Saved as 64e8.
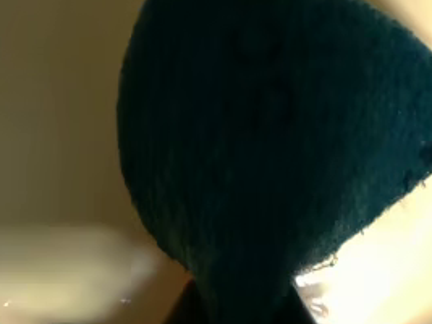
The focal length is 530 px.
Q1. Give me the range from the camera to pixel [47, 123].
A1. 11.0 centimetres

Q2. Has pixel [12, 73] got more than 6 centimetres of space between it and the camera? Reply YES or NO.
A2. YES

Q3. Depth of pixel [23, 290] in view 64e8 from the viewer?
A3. 11.9 centimetres

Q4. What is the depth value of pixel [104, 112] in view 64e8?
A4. 11.1 centimetres

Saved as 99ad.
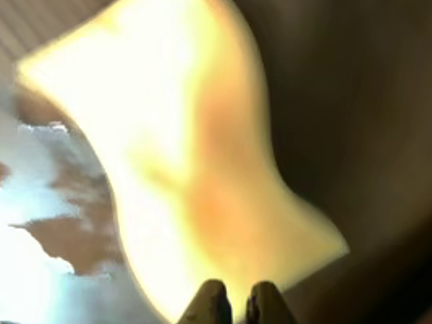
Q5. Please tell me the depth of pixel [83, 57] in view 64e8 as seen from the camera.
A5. 10.7 centimetres

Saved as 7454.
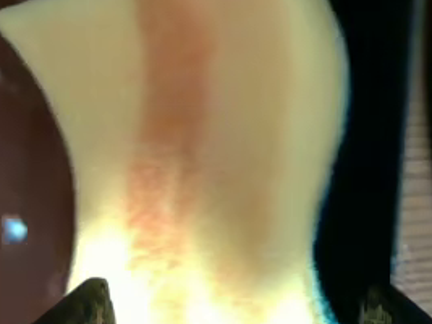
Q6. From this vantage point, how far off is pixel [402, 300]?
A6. 8.3 centimetres

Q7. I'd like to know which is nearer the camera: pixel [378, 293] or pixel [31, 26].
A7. pixel [378, 293]

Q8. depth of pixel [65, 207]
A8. 14.0 centimetres

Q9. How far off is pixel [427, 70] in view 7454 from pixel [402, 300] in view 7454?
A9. 8.5 centimetres

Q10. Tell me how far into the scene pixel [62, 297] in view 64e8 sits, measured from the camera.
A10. 12.1 centimetres

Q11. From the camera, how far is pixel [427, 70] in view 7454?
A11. 14.7 centimetres

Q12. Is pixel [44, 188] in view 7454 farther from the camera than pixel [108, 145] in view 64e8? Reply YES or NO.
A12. YES

